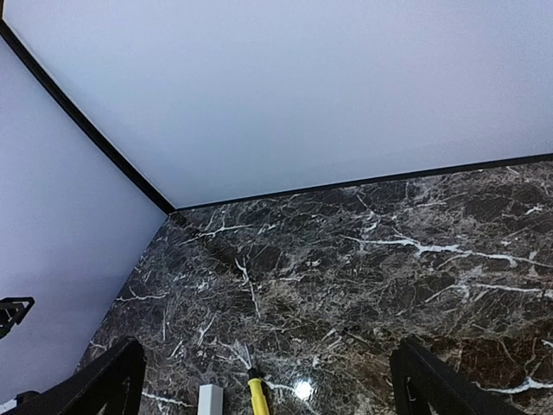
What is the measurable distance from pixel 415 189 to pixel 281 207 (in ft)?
0.933

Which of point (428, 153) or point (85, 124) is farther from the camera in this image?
point (85, 124)

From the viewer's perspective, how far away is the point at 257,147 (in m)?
0.619

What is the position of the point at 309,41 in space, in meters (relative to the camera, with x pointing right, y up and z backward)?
(0.062, 0.251, -0.394)

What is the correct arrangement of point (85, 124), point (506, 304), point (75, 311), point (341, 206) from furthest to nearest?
point (85, 124) → point (75, 311) → point (341, 206) → point (506, 304)

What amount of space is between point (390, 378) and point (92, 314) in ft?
2.845

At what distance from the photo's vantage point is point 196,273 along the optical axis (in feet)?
2.107

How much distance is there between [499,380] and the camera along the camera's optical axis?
200mm

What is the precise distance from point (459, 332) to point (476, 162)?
0.969 ft

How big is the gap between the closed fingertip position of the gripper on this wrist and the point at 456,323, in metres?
0.290

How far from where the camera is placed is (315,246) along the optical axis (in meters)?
0.493

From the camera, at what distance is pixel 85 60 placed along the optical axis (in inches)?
23.61

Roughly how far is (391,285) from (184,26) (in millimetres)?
537

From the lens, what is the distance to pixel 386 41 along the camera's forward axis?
1.130 ft

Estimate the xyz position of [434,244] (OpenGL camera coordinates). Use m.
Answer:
(0.228, -0.049, -0.361)

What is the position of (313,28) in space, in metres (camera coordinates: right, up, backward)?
(0.066, 0.263, -0.375)

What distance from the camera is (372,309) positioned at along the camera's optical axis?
13.91 inches

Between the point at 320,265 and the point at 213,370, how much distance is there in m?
0.243

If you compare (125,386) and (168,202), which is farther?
(168,202)

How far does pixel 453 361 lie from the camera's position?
0.809 feet

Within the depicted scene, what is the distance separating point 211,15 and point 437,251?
0.500m

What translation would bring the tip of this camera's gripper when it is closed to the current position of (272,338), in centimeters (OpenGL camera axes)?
(0.6, -14.1, -31.8)

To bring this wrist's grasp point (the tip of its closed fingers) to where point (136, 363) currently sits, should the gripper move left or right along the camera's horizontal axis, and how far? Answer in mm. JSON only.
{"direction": "left", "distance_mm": 47}

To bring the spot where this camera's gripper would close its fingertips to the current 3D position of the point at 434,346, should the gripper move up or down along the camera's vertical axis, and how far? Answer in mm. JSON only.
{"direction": "down", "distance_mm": 103}

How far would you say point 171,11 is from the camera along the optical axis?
0.429 m

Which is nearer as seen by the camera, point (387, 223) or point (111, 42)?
point (387, 223)

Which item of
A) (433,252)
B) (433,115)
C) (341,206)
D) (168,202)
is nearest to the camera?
(433,252)
